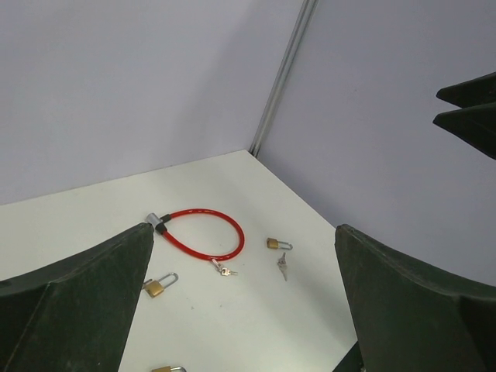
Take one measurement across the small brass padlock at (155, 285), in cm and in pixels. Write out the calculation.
Real span ≈ 6.6 cm
Endpoints: (147, 292), (171, 273)
Span in the image = sqrt((171 - 147)^2 + (292 - 273)^2) = 31 px
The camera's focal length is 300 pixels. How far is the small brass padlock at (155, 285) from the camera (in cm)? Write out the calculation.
Distance from the camera = focal length * real span / span in the image = 300 * 6.6 / 31 = 63.9 cm
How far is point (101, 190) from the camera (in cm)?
78.7
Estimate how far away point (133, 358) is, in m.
0.52
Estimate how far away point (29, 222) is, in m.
0.65
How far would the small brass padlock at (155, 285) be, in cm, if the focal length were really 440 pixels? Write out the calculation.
Distance from the camera = focal length * real span / span in the image = 440 * 6.6 / 31 = 93.7 cm
